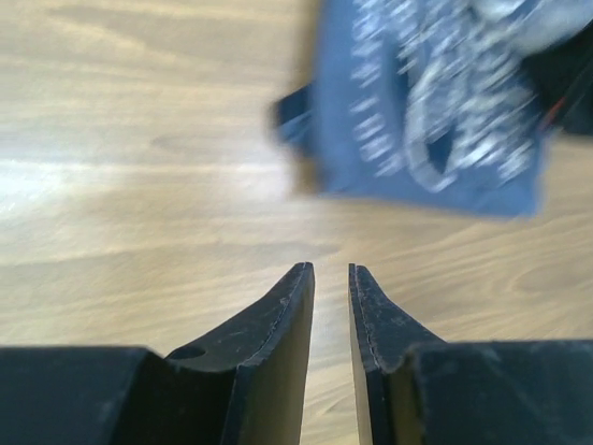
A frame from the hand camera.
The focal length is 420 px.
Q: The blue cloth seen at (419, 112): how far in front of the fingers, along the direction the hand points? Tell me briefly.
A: That'd be 18.9 centimetres.
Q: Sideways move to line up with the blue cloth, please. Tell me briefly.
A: Best guess: 6.2 centimetres right.
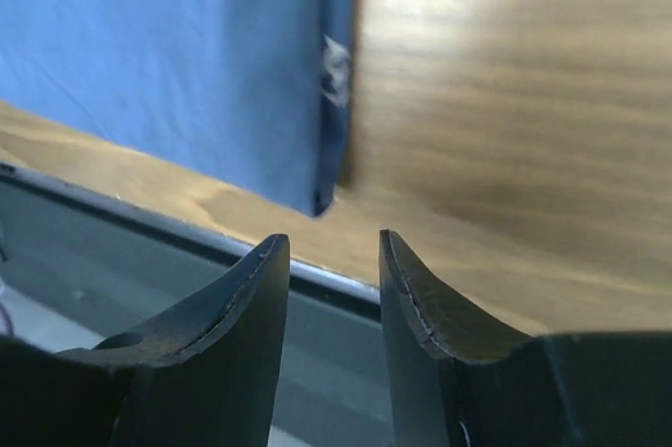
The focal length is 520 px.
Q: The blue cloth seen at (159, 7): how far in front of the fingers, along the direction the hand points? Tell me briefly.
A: That'd be 5.5 centimetres.
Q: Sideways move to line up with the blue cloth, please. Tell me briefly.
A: Best guess: 5.1 centimetres left.
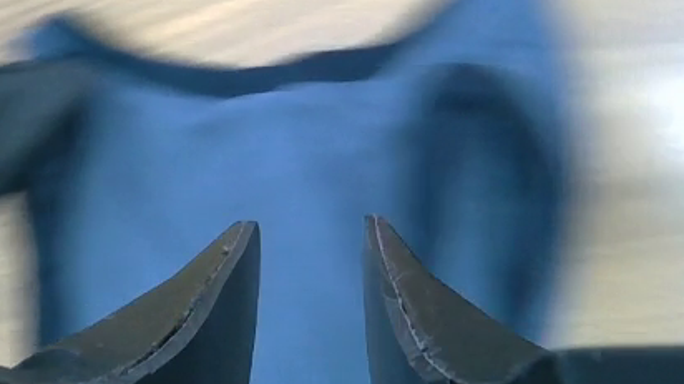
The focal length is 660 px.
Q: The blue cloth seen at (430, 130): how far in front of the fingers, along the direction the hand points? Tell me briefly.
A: That'd be 8.9 centimetres.
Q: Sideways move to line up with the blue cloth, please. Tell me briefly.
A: Best guess: 4.4 centimetres right.
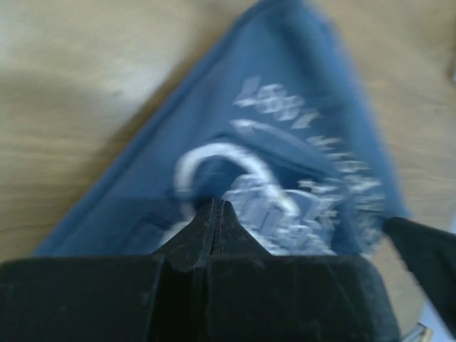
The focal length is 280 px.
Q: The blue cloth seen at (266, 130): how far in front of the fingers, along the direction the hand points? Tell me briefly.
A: That'd be 4.6 centimetres.
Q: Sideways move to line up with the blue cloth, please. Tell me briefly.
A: Best guess: 2.8 centimetres right.
